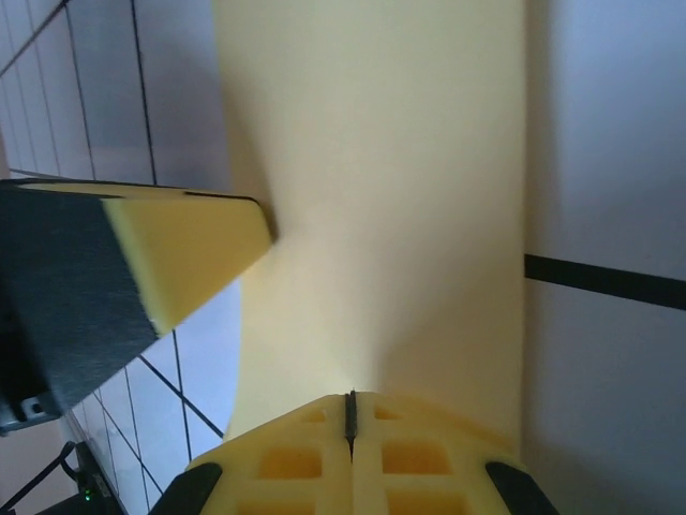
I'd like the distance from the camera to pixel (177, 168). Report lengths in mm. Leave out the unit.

166

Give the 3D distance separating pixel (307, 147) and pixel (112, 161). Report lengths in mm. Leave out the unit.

166

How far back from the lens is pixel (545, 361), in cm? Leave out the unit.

7.2

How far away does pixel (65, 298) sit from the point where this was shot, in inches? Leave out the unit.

4.0

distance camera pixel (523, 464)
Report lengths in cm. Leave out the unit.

7.9

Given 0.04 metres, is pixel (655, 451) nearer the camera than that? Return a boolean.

false

